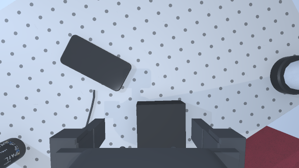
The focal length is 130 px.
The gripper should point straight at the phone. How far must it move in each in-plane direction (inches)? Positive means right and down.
[-4.6, -3.4]
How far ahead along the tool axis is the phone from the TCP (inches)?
5.7
